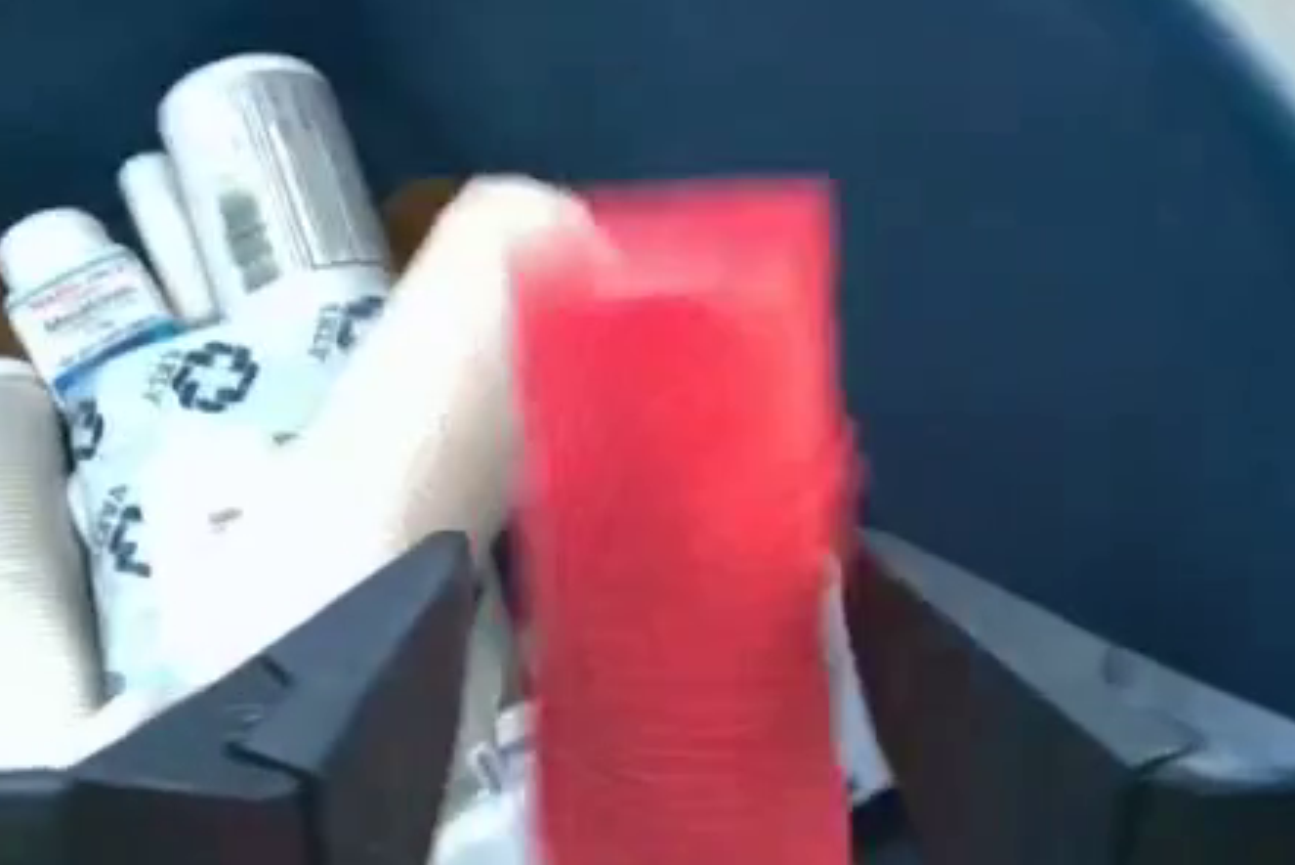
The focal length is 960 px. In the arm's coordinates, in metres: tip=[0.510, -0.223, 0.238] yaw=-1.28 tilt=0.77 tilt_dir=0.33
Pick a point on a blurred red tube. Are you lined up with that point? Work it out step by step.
Blurred red tube: at (681, 602)
Spot straight below the gripper: (684, 588)
Error right in the image: about 0.000 m
Error up in the image: about -0.004 m
Image right, in the arm's axes = (cos(yaw), sin(yaw)) = (cos(-1.28), sin(-1.28)) = (0.287, -0.958)
Image up, in the arm's axes = (-sin(yaw), cos(yaw)) = (0.958, 0.287)
Move = error right * image right + error up * image up = 0.000 * (0.287, -0.958) + (-0.004) * (0.958, 0.287) = (-0.004, -0.001) m
Target = tip + move = (0.510, -0.223) + (-0.004, -0.001) = (0.506, -0.224) m
Length of the move = sqrt((-0.004)^2 + (-0.001)^2) = 0.004 m
Lined up (within 0.02 m)? 0.004 < 0.02, so yes
